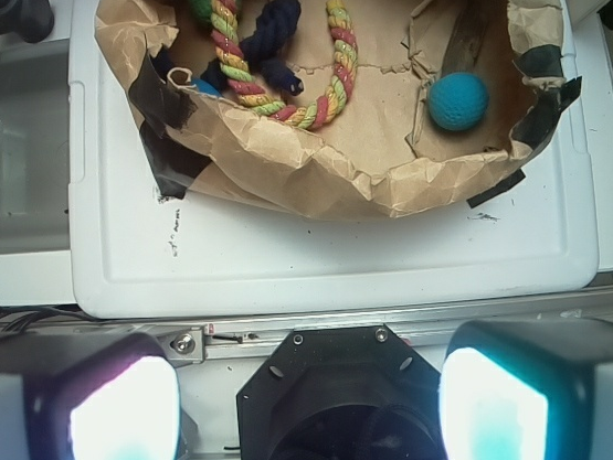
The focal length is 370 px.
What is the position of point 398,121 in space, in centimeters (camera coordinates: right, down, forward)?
(7.2, -8.5, 28.6)

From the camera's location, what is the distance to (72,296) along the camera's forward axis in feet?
0.937

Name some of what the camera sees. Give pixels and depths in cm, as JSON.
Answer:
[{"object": "white lid", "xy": [325, 254], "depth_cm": 28.5}, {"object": "blue ball", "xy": [457, 100], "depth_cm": 25.4}]

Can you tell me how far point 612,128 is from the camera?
11.64 inches

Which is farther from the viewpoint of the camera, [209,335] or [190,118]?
[209,335]

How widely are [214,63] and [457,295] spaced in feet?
0.837

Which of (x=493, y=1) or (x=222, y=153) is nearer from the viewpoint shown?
(x=222, y=153)

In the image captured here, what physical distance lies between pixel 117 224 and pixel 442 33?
301mm

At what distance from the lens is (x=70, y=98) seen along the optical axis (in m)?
0.286

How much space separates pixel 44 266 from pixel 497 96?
0.382 m

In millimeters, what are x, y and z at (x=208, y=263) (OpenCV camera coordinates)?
(-77, 26, 284)

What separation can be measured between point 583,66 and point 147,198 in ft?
1.261

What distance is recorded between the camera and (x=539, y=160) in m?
0.293

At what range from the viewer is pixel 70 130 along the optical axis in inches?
11.23

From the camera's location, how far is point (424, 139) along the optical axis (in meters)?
0.283

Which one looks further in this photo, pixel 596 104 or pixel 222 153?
pixel 596 104

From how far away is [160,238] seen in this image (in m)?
0.284

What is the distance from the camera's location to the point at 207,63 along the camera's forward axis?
0.923 feet
